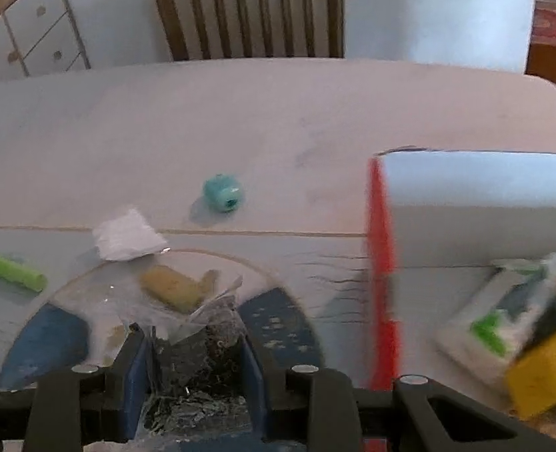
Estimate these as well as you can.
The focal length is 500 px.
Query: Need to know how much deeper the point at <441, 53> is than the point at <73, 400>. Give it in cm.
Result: 120.2 cm
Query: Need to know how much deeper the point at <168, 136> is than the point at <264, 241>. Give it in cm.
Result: 11.2 cm
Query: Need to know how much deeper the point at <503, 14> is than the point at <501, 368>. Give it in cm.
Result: 89.7 cm
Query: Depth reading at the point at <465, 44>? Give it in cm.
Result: 125.3 cm
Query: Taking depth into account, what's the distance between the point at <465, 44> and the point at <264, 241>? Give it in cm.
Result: 112.4 cm
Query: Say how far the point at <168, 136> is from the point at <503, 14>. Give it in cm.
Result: 109.3 cm
